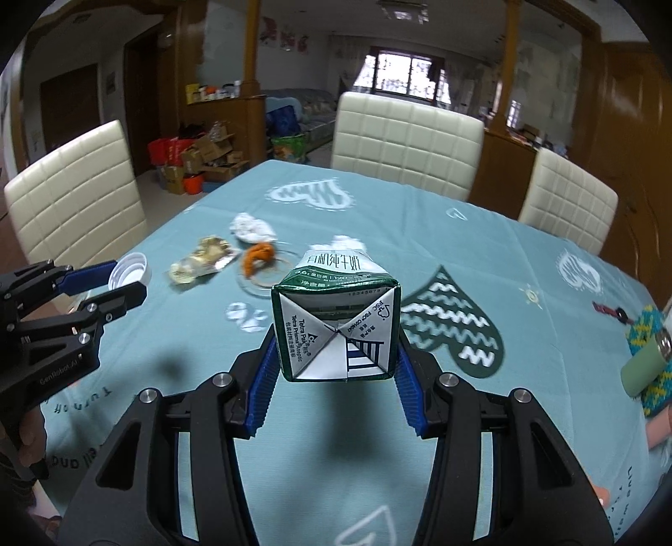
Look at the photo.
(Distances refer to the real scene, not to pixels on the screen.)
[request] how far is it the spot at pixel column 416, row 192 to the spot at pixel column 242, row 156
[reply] 207.7 centimeters.
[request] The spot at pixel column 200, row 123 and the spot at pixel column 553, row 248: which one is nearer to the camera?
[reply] The spot at pixel column 553, row 248.
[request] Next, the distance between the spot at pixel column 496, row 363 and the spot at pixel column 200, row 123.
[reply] 276.0 centimeters.
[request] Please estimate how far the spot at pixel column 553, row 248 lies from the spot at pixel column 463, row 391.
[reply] 59.8 centimeters.
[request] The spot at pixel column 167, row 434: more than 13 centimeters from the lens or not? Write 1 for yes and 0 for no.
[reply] 0
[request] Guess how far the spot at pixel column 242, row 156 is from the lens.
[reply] 211.2 centimeters.
